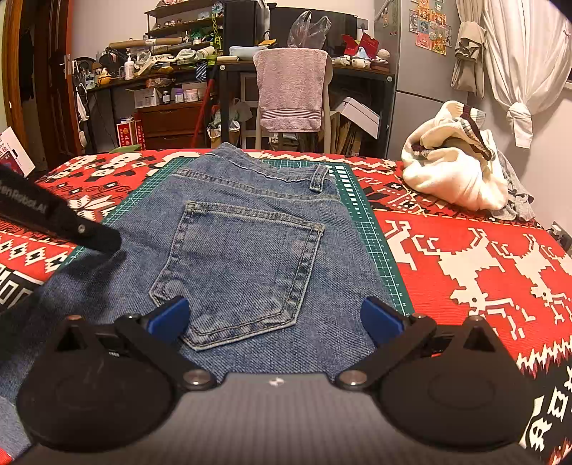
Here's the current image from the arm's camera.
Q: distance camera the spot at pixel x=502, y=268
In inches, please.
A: 7.7
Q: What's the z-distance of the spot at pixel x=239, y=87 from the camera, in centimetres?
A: 160.4
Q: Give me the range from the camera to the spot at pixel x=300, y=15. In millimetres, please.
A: 1192
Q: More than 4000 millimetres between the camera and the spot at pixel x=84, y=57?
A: No
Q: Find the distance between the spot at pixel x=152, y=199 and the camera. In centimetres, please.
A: 23.0
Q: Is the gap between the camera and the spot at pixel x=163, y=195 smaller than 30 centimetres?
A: Yes
